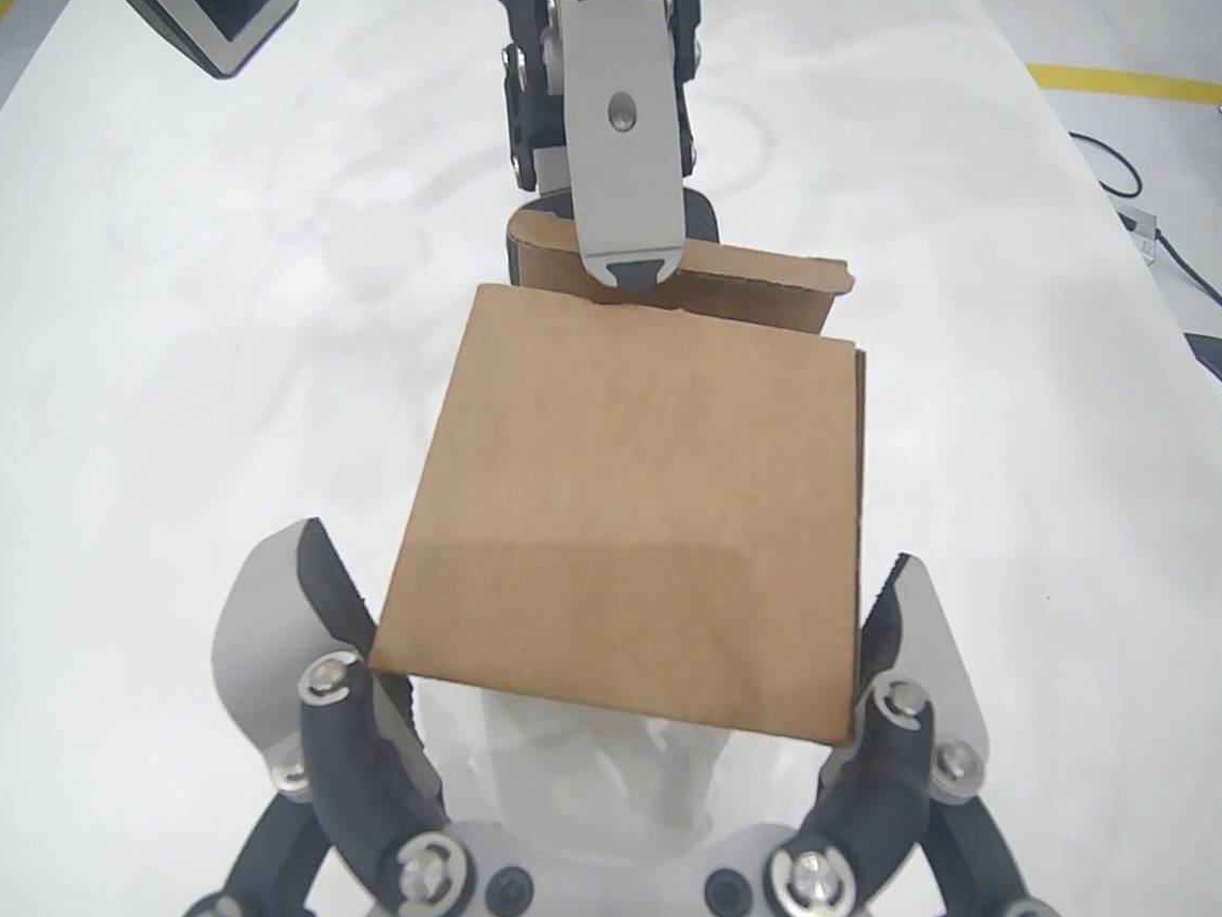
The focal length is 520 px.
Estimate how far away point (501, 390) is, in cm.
10.2
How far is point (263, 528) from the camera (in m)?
0.172
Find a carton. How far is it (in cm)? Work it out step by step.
Pixel: (633, 513)
Edges: (433, 438), (859, 507)
Span in pixels = sqrt((859 - 433)^2 + (507 - 438)^2) = 432 px
True span: about 8.2 cm
Depth = focal length * true span / span in pixels = 520 * 8.2 / 432 = 9.9 cm
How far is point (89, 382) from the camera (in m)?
0.186
